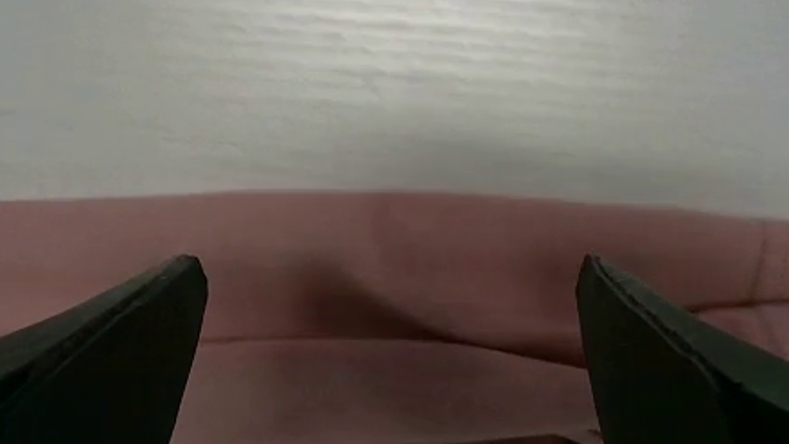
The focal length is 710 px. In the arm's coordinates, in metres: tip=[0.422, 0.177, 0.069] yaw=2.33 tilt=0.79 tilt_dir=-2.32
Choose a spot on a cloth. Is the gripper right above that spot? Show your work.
Cloth: pixel (437, 349)
Going straight down, the gripper lands at: (407, 237)
Error right in the picture ≈ 0.009 m
Error up in the picture ≈ -0.031 m
Picture right, in the arm's axes = (cos(yaw), sin(yaw)) = (cos(2.33), sin(2.33)) = (-0.688, 0.725)
Picture up, in the arm's axes = (-sin(yaw), cos(yaw)) = (-0.725, -0.688)
Move = error right × picture right + error up × picture up = 0.009 × (-0.688, 0.725) + (-0.031) × (-0.725, -0.688) = (0.016, 0.028) m
Target = tip + move = (0.422, 0.177) + (0.016, 0.028) = (0.438, 0.205) m
Length of the move = √(0.016² + 0.028²) = 0.032 m
Lined up (within 0.02 m)? 0.032 ≥ 0.02, so no
